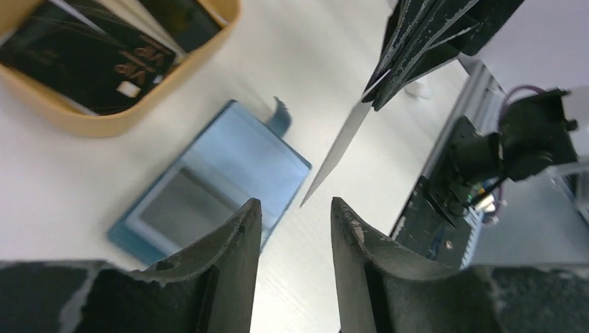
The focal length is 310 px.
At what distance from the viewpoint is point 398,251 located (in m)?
0.08

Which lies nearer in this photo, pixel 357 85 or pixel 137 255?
pixel 137 255

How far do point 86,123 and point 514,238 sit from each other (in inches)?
23.36

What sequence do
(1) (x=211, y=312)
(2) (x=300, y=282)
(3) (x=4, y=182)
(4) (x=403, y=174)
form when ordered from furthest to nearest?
(4) (x=403, y=174) → (2) (x=300, y=282) → (3) (x=4, y=182) → (1) (x=211, y=312)

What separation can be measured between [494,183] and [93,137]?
477mm

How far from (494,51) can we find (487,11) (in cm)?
55.7

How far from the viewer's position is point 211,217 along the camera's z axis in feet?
0.81

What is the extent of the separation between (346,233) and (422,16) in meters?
0.12

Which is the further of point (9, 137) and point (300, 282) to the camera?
point (300, 282)

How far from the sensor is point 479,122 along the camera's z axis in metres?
0.55

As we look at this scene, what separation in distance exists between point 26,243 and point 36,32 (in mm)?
138

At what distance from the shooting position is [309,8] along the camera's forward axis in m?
0.40

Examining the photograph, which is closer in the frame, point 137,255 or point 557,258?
point 137,255

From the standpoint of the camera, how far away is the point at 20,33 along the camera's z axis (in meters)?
0.20

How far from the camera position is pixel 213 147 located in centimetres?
26.5

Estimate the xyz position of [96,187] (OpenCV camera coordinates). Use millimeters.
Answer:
(-140, 15, 219)

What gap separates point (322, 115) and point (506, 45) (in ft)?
1.61

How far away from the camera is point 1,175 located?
0.640 feet

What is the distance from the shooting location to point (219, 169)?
0.867ft

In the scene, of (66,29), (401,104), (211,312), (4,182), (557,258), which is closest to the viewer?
(211,312)

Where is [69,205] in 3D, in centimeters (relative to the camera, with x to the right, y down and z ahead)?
(-15.1, 2.6, 20.8)

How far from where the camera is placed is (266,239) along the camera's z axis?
269 millimetres

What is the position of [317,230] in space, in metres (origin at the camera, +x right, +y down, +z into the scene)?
(0.022, 0.063, 0.304)
